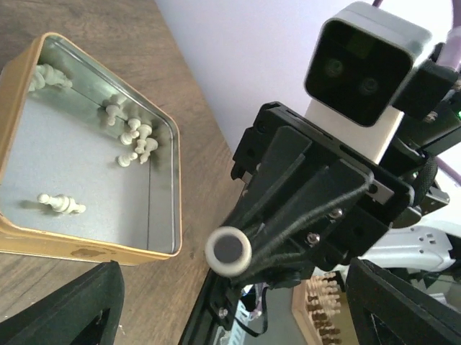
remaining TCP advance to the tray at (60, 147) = 19 centimeters
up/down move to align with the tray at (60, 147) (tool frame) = 2 centimeters down
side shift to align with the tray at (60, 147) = 17 centimeters to the left
